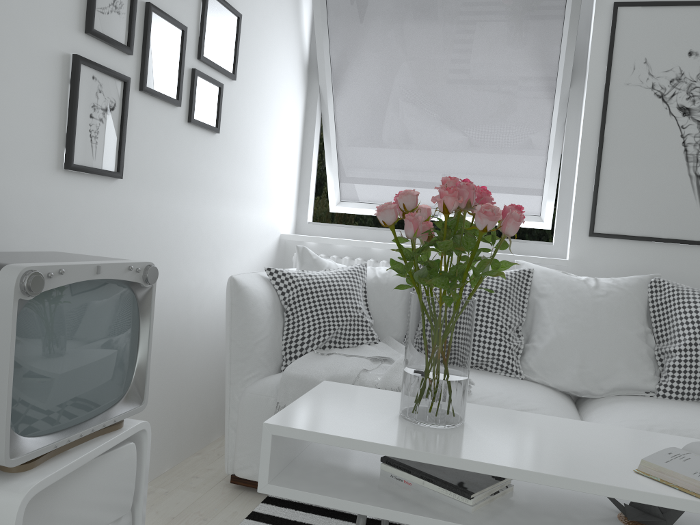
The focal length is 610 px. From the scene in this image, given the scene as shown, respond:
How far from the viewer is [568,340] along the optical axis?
2.32 metres

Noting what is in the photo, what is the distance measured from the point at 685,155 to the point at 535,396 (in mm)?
1410

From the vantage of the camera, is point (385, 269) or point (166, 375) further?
point (385, 269)

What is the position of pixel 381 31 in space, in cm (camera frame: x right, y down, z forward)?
(16, -118, 310)

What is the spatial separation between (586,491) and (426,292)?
0.56 meters

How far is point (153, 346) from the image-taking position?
2120mm

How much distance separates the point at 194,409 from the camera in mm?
2450

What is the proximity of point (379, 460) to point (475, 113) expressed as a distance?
2.15m

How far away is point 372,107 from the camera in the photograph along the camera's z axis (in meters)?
3.32

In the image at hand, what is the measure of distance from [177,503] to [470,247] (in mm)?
1373

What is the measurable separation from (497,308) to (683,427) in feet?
2.56

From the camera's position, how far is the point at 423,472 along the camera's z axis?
1.41 metres

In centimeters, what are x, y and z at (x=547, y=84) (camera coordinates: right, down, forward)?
(98, -88, 301)

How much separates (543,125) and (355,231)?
3.66ft

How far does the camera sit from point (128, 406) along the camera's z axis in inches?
53.6

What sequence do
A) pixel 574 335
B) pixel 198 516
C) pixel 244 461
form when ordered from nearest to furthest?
1. pixel 198 516
2. pixel 244 461
3. pixel 574 335

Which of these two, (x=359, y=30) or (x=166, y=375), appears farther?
(x=359, y=30)

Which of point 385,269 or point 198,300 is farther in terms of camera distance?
point 385,269

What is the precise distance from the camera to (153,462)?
7.20ft

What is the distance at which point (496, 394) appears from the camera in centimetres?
206

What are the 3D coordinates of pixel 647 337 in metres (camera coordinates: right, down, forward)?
(1.16, 0.29, 2.36)

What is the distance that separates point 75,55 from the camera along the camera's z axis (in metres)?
1.61

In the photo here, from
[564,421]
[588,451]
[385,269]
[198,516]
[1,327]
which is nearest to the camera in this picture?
[1,327]
